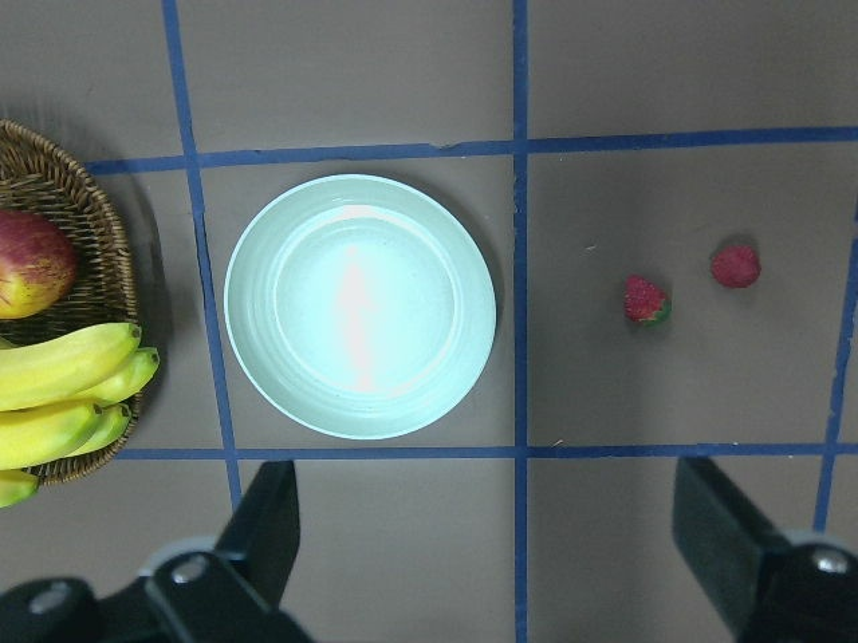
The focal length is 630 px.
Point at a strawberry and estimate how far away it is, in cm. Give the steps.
Position in the image: (648, 302)
Opposite edges: (625, 300), (669, 300)
Span in pixels = 669 − 625 = 44 px
Physical span ≈ 3.0 cm
Depth = focal length × physical span / span in pixels = 630 × 3.0 / 44 = 43.0 cm
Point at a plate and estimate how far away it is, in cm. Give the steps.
Position in the image: (358, 294)
Opposite edges: (224, 306), (495, 306)
Span in pixels = 495 − 224 = 271 px
Physical span ≈ 19.6 cm
Depth = focal length × physical span / span in pixels = 630 × 19.6 / 271 = 45.6 cm
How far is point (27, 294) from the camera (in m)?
0.42
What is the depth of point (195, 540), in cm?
54.3
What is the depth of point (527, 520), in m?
0.52
